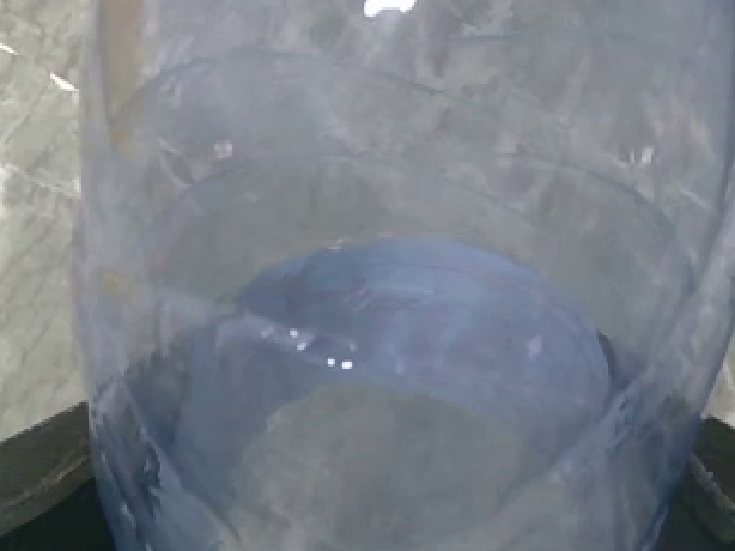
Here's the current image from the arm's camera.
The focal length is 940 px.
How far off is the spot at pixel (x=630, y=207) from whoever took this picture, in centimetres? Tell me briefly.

Somewhere near 30.7 cm.

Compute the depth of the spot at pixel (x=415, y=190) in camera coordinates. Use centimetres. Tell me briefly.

30.9 cm.

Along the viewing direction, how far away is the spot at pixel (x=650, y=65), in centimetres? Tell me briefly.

32.2 cm or so.

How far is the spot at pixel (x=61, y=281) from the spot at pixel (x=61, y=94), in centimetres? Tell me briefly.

Somewhere around 6.3 cm.

